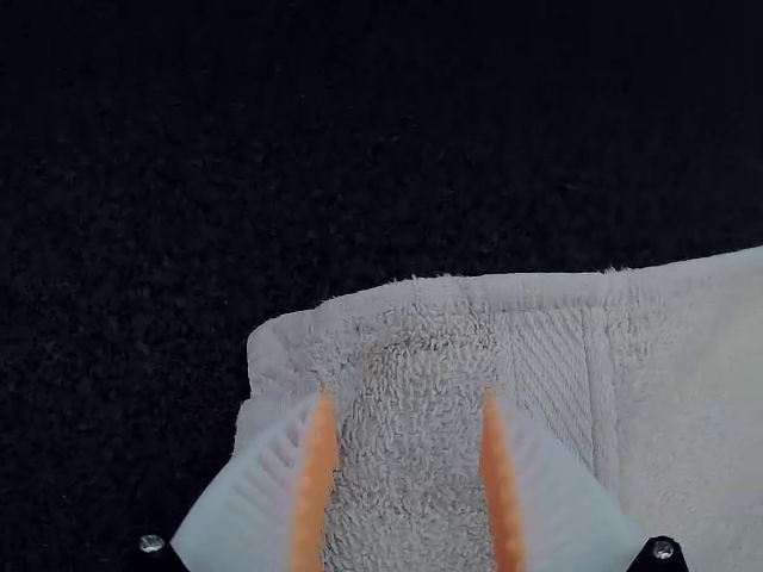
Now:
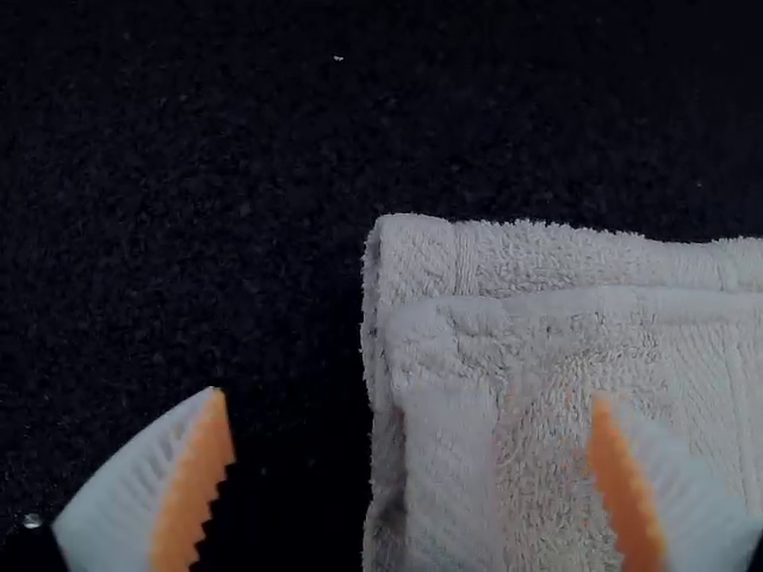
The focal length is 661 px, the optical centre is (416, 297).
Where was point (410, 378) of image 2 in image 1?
moved
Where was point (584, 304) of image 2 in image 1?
moved
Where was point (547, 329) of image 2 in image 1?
moved
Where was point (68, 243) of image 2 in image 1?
out of view
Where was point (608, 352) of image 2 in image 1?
moved
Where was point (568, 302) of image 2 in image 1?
moved
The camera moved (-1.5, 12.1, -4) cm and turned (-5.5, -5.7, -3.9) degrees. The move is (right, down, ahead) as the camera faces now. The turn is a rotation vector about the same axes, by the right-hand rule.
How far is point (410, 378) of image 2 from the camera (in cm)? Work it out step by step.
In image 1: it moved, so can't triangulate
Estimated depth: about 12.4 cm
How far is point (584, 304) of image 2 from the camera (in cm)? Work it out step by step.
In image 1: it moved, so can't triangulate
Estimated depth: about 13.6 cm
